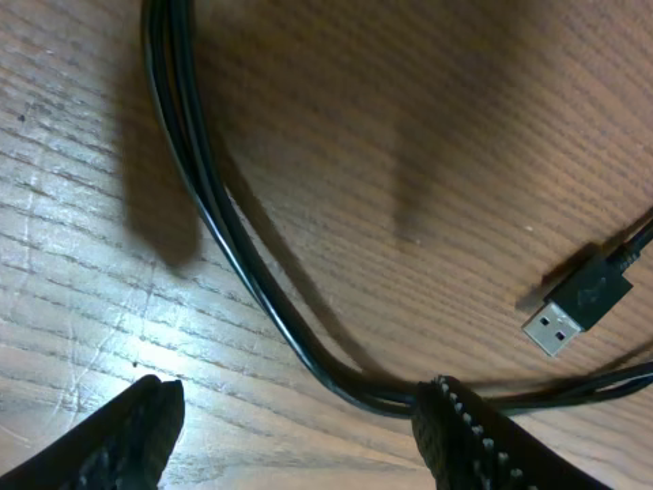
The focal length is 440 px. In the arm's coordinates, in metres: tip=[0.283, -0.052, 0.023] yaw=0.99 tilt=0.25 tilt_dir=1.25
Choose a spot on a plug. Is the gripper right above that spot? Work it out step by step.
Plug: at (585, 297)
Going straight down, the gripper lands at: (269, 322)
Gap right in the image: about 0.097 m
Gap up in the image: about 0.002 m
Image right, in the arm's axes = (cos(yaw), sin(yaw)) = (cos(0.99), sin(0.99)) = (0.549, 0.836)
Image up, in the arm's axes = (-sin(yaw), cos(yaw)) = (-0.836, 0.549)
Move = gap right * image right + gap up * image up = 0.097 * (0.549, 0.836) + 0.002 * (-0.836, 0.549) = (0.052, 0.082) m
Target = tip + move = (0.283, -0.052) + (0.052, 0.082) = (0.335, 0.030) m
Length of the move = sqrt(0.052^2 + 0.082^2) = 0.097 m
Lined up (within 0.02 m)? 0.097 >= 0.02, so no
